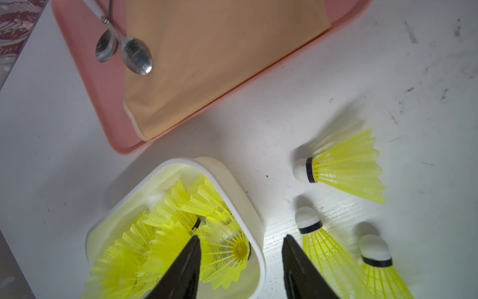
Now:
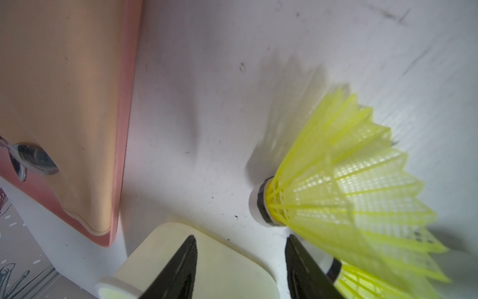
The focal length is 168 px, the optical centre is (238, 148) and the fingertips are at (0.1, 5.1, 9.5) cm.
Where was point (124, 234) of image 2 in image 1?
[146, 150]
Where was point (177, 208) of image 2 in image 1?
[225, 152]
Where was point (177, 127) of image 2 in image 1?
[273, 105]
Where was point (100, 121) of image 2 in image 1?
[231, 71]
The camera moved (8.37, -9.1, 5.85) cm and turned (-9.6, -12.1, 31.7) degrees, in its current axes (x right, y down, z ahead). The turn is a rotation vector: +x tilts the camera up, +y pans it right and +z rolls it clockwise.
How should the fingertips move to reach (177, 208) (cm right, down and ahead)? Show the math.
Same point in image 1: (225, 152)
Lens distortion: small
Without the rotation = (225, 152) rotated by (9.6, 12.1, -31.7) degrees = (255, 122)
Parallax in y = 122 − 208 = -86 px
Pixels from centre = 122 − 148 = -26 px
Depth = (focal length × move down − pixels from centre × move ahead) / parallax = (168 × (-9.1) − (-26) × 5.85) / (-86) = (-1528.8 − (-152.1)) / (-86) = -1376.7 / (-86) = 16.0 cm
Right of the camera ≈ -5.8 cm
Down from the camera ≈ 5.3 cm
Offset = (right, down, depth) − fingertips = (-5.8, 5.3, 16.0) − (0.1, 5.1, 9.5) = (-5.9, 0.2, 6.5) cm
Would closing now pinch that exact spot? no
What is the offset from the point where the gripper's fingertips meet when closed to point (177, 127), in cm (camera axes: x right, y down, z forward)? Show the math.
Same point in image 1: (273, 105)
Lens distortion: small
Without the rotation = (273, 105) rotated by (9.6, 12.1, -31.7) degrees = (274, 47)
Parallax in x = 274 − 177 = 97 px
Pixels from centre = 274 − 238 = 36 px
Depth = (focal length × move right − pixels from centre × move ahead) / parallax = (168 × 8.37 − 36 × 5.85) / 97 = (1406.16 − 210.6) / 97 = 1195.56 / 97 = 12.3 cm
Right of the camera = (x − centre x) × depth / focal length = (177 − 238) × 12.3 / 168 = -4.5 cm
Down from the camera = (y − centre y) × depth / focal length = (127 − 148) × 12.3 / 168 = -1.5 cm
Offset = (right, down, depth) − fingertips = (-4.5, -1.5, 12.3) − (0.1, 5.1, 9.5) = (-4.6, -6.6, 2.8) cm
Would closing now pinch that exact spot? no
